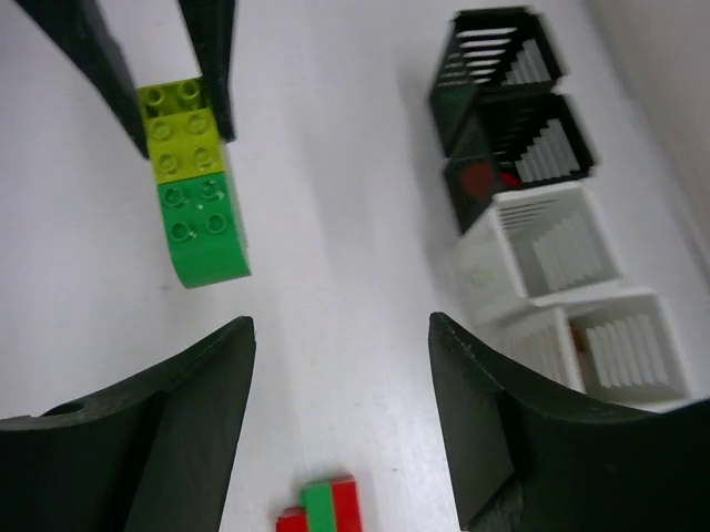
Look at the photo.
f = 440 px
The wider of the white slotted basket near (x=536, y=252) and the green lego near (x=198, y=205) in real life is the white slotted basket.
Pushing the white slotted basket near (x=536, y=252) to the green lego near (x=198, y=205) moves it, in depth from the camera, closer
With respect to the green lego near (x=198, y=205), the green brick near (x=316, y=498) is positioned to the right in the frame.
